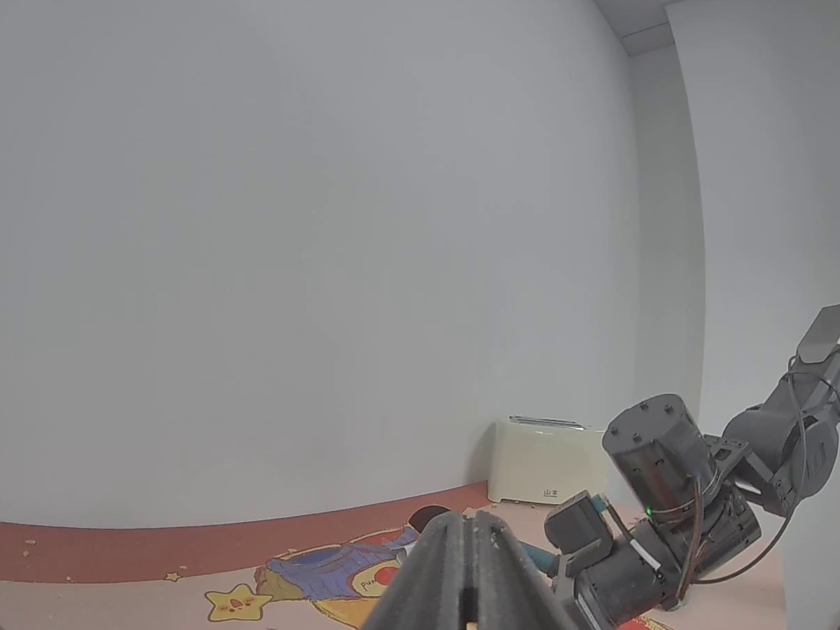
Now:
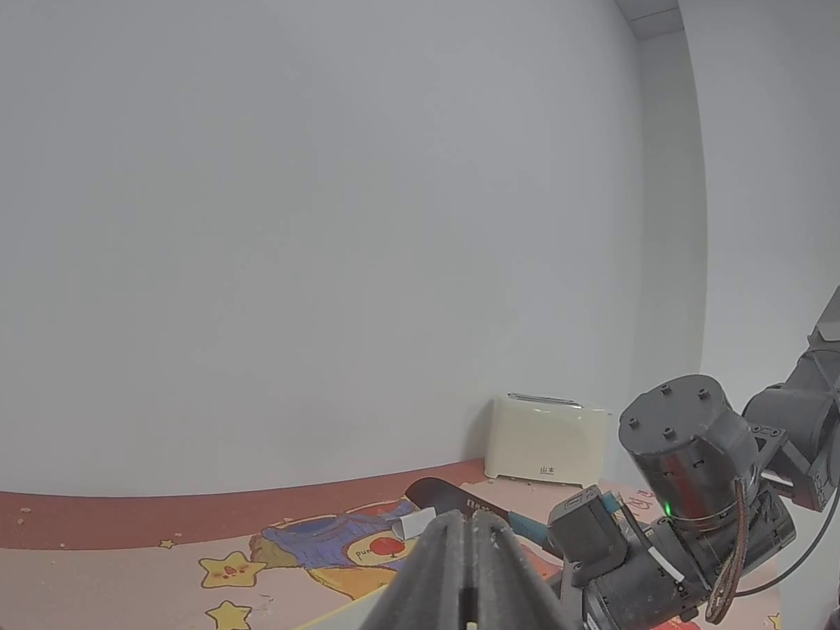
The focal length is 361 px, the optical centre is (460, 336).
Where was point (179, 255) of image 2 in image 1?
[179, 288]
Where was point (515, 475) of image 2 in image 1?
[519, 498]
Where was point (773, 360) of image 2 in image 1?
[775, 372]
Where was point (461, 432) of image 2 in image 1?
[464, 457]
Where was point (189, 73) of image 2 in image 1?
[186, 105]
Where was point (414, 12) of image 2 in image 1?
[408, 38]
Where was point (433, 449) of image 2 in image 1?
[436, 474]
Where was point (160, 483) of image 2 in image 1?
[164, 514]
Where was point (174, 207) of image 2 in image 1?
[173, 241]
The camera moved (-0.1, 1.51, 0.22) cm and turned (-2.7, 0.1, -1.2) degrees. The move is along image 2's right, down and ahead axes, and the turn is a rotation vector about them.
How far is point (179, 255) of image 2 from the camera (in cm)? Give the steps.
Same point in image 1: (179, 288)
Lens distortion: too large to triangulate
Depth by eye ≈ 36.0 cm
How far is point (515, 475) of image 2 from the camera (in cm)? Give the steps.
Same point in image 1: (519, 498)
Lens distortion: too large to triangulate
Depth by eye ≈ 66.1 cm
